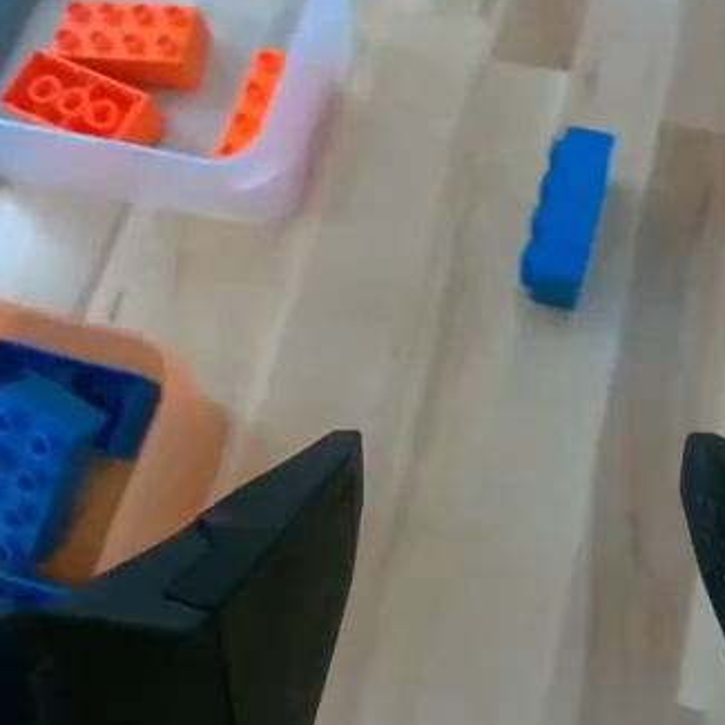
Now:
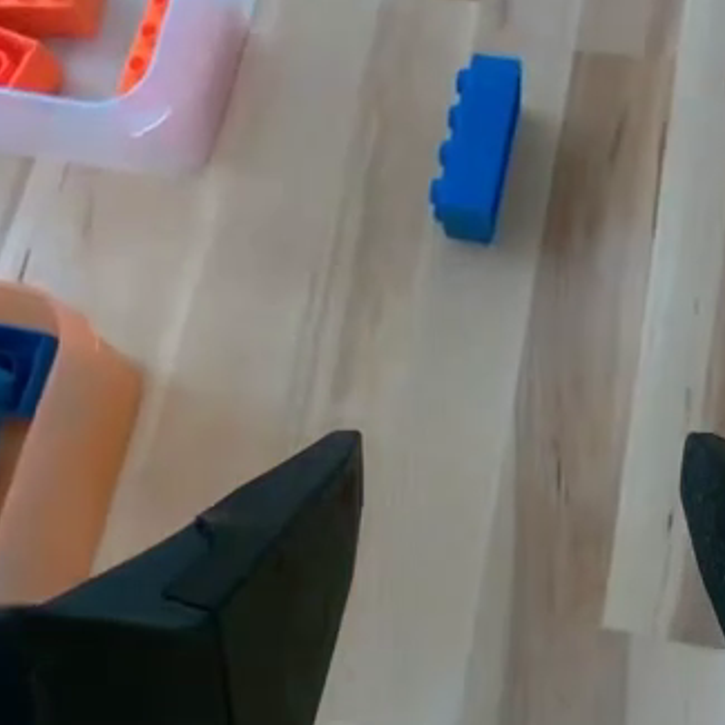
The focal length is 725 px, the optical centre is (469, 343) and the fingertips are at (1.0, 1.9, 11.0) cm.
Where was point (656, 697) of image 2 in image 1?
out of view
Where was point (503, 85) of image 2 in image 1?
[594, 158]
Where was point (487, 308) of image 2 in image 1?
[569, 375]
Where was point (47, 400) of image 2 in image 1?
[148, 445]
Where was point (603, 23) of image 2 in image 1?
[688, 98]
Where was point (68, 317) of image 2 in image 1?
[172, 366]
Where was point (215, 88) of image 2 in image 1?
[313, 146]
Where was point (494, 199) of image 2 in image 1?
[581, 268]
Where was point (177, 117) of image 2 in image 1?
[281, 176]
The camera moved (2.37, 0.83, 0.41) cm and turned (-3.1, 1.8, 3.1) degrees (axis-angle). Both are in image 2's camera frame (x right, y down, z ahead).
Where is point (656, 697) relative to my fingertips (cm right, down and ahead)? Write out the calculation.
Same point in image 1: out of view, so can't triangulate
Estimated depth ≈ 25.4 cm
Right of the camera = (x - centre x) · depth / focal length = (656 - 469) · 25.4 / 725 = 6.6 cm
Down from the camera = (y - centre y) · depth / focal length = (697 - 343) · 25.4 / 725 = 12.4 cm
From the fingertips = (right, down, depth) - fingertips = (6.6, 12.4, 25.4) - (1.0, 1.9, 11.0) = (5.6, 10.5, 14.4) cm
Between the fingers? no
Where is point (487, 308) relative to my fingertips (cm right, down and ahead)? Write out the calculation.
Same point in image 1: (569, 375)
Lens distortion: small
Without the rotation = (569, 375) rotated by (3.1, -1.8, -3.1) degrees = (546, 331)
Shift in x = 546 - 487 = 59 px
Pixels from centre = 546 - 469 = 77 px
Depth = (focal length · move right - pixels from centre · move ahead) / shift = (725 · 2.37 - 77 · 0.41) / 59 = (1718.25 - 31.57) / 59 = 1686.68 / 59 = 28.6 cm
Right of the camera = (x - centre x) · depth / focal length = (487 - 469) · 28.6 / 725 = 0.7 cm
Down from the camera = (y - centre y) · depth / focal length = (308 - 343) · 28.6 / 725 = -1.4 cm
From the fingertips = (right, down, depth) - fingertips = (0.7, -1.4, 28.6) - (1.0, 1.9, 11.0) = (-0.3, -3.3, 17.6) cm
Between the fingers? no
